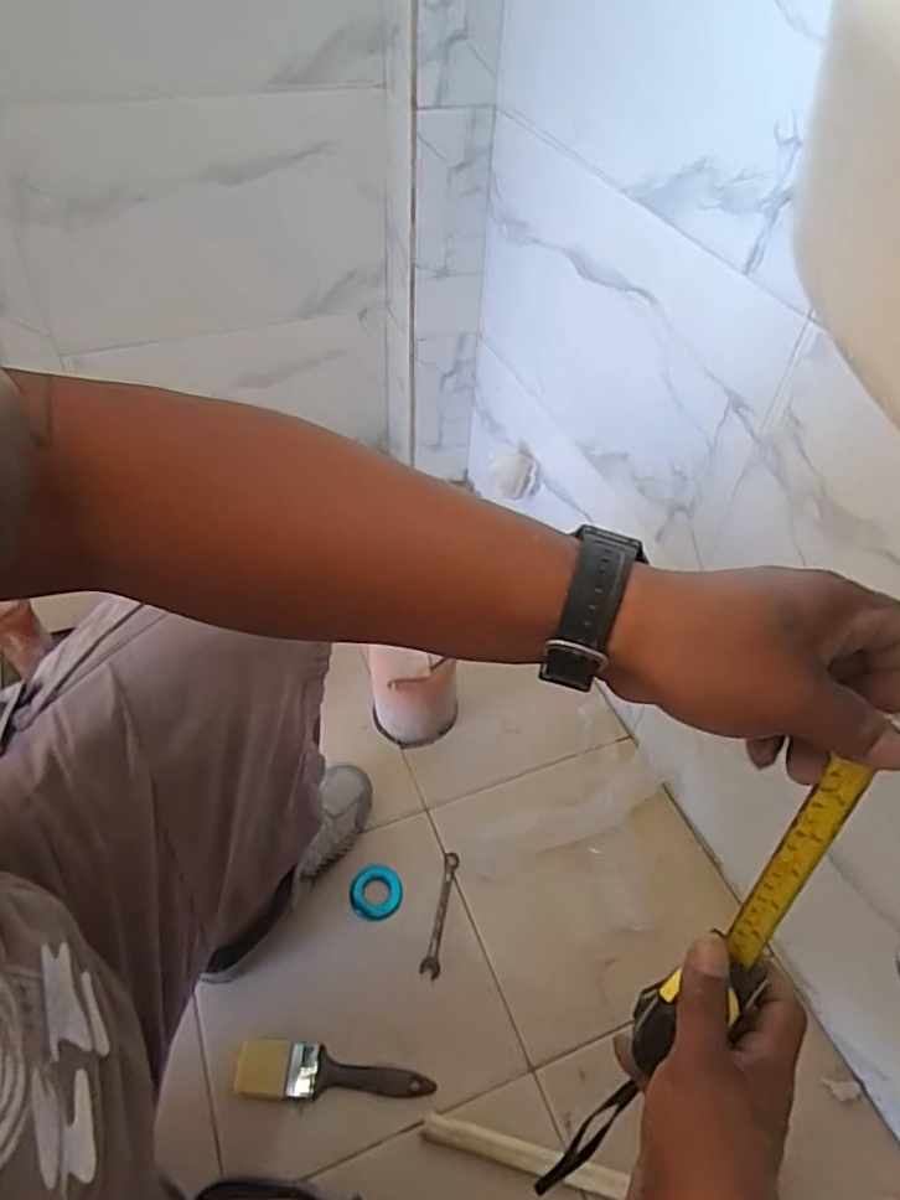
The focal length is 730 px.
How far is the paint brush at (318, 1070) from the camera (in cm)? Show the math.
Edge pixels: (235, 1070), (436, 1083)
Physical size across the view ~ 19.9 cm
Size in pixels = sqrt((436 - 235)**2 + (1083 - 1070)**2) = 201 px
Distance from the camera = focal length * physical size / size in pixels = 730 * 19.9 / 201 = 72.3 cm
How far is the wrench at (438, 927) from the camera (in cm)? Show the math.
Edge pixels: (453, 851), (428, 978)
Physical size across the view ~ 14.7 cm
Size in pixels = sqrt((453 - 428)**2 + (978 - 851)**2) = 129 px
Distance from the camera = focal length * physical size / size in pixels = 730 * 14.7 / 129 = 83.2 cm
